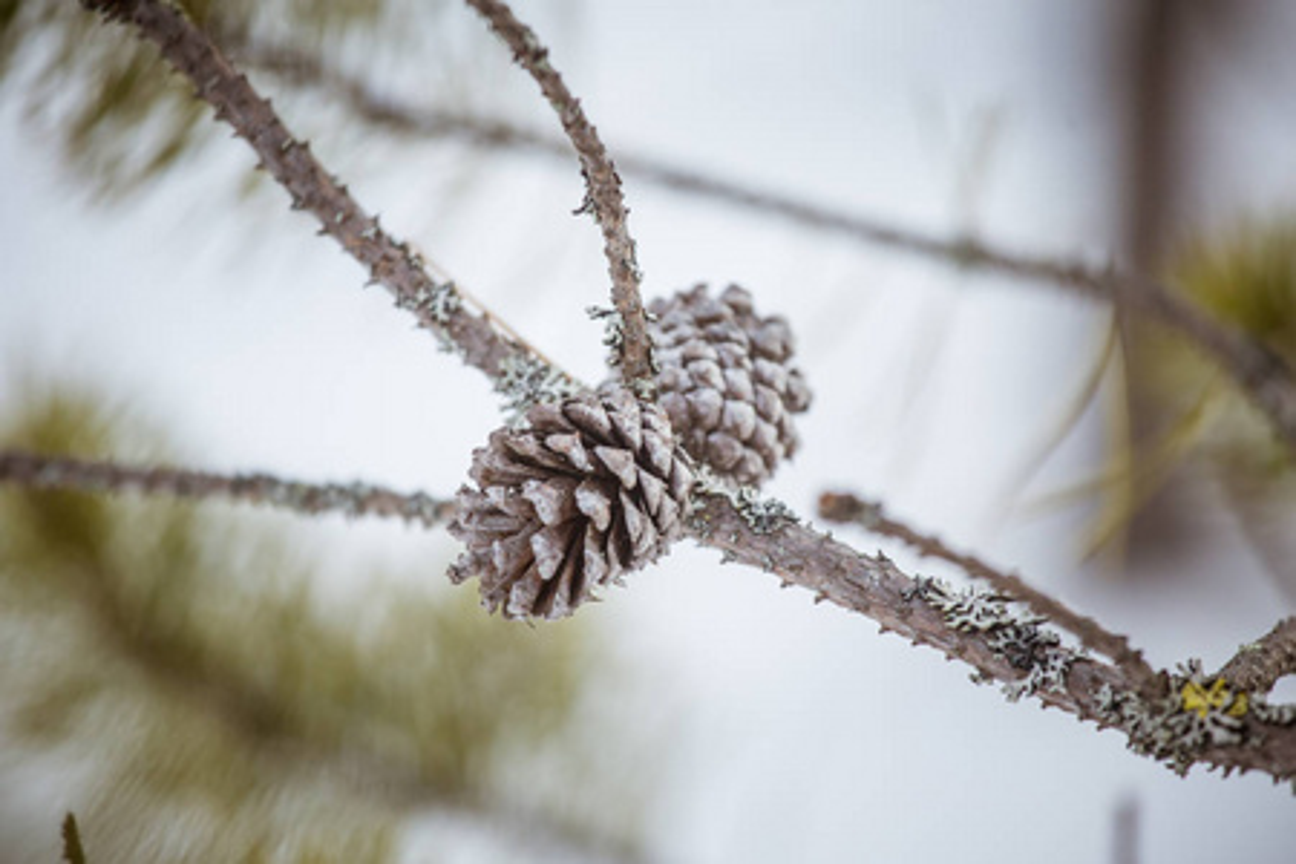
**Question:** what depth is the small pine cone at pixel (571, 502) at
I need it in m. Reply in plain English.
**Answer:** In this image, the depth of the small pine cone at pixel (571, 502) is roughly 0.239m.

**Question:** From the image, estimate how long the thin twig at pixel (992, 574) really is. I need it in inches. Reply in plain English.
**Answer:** The longest measurement of the thin twig at pixel (992, 574) is around 2.6in.

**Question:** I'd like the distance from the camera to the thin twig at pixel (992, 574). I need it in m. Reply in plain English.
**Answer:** From the lens, the thin twig at pixel (992, 574) is about 0.223m away.

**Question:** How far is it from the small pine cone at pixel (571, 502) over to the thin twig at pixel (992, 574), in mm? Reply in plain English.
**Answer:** The direct distance between the small pine cone at pixel (571, 502) and the thin twig at pixel (992, 574) works out to 75mm.

